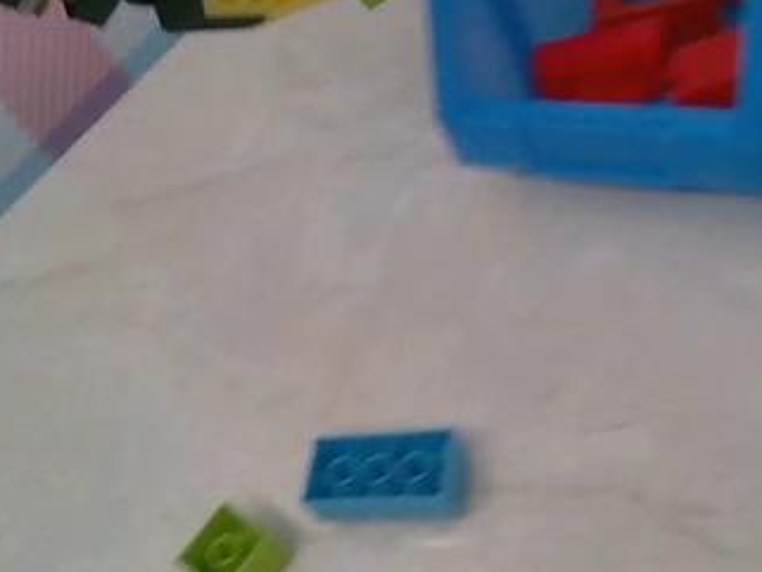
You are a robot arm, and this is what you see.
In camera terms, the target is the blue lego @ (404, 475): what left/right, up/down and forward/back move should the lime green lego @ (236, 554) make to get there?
6.9cm right; 3.3cm up; 0.8cm back

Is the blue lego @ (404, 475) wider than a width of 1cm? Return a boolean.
true

